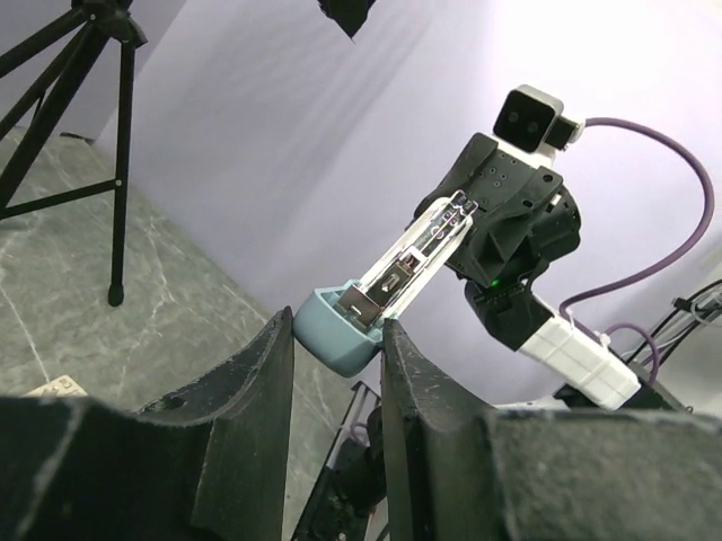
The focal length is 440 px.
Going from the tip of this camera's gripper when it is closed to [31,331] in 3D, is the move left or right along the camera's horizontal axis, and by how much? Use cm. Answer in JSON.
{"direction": "left", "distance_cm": 32.9}

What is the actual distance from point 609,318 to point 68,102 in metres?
0.87

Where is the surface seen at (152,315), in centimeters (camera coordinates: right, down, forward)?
(-27.9, 5.6, 59.4)

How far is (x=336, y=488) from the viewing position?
56.9cm

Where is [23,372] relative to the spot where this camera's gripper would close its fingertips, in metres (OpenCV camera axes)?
(-0.308, 0.075, 0.258)

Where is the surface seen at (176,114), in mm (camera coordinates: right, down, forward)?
(-349, -303, 836)

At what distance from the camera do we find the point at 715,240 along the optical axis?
2.428 ft

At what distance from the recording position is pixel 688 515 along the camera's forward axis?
0.03 meters

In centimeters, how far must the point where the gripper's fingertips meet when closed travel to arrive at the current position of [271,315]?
70.3

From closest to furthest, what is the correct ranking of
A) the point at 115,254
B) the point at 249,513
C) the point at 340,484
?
the point at 249,513 < the point at 115,254 < the point at 340,484

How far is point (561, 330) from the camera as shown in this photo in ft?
1.52

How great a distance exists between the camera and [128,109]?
468mm

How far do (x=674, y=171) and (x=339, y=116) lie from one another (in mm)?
575

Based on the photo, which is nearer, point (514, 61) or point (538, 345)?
point (538, 345)

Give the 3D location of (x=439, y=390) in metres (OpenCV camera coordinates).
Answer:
(0.015, 0.022, 0.083)

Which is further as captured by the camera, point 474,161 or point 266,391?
point 474,161

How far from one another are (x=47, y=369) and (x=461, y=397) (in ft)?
1.57

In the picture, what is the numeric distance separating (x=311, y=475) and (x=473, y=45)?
70.9 centimetres

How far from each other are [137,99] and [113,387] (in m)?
0.62

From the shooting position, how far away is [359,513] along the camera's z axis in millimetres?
562

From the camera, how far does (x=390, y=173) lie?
78.9 centimetres

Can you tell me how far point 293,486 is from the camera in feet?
0.28

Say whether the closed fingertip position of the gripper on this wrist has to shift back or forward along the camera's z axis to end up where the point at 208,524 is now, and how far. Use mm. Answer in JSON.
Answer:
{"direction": "back", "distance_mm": 99}

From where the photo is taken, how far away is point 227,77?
80.8 centimetres

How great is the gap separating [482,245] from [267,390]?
245 mm

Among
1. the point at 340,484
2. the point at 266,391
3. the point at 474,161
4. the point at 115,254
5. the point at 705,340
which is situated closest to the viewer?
the point at 266,391
